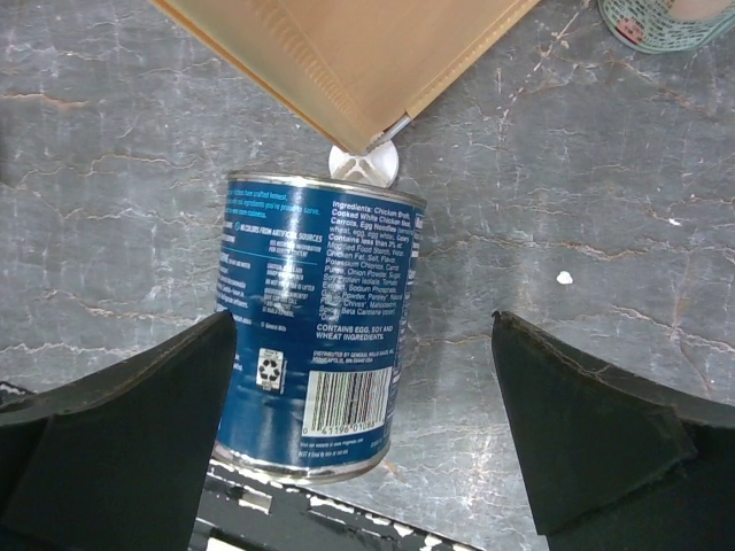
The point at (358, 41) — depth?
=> 12.4 centimetres.
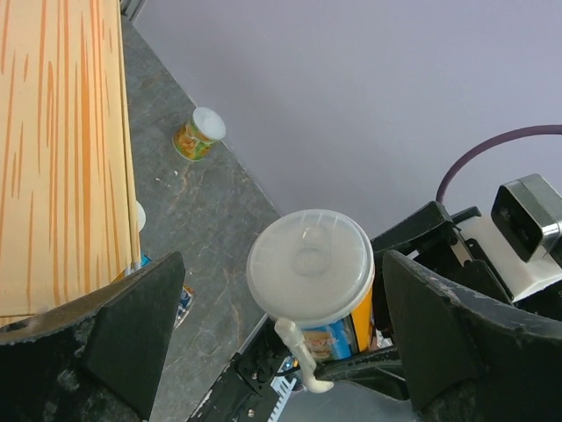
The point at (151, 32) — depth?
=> 82.4 centimetres.
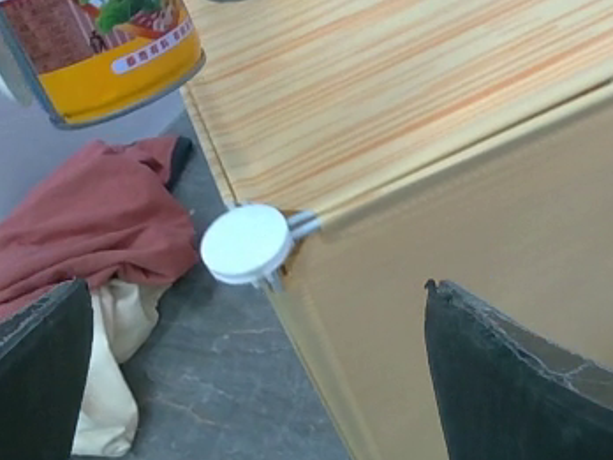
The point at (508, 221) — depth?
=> 31.0 centimetres.
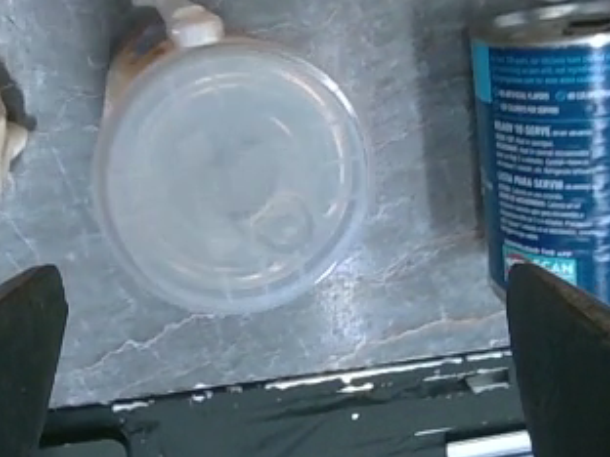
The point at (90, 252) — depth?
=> 31.7 centimetres.
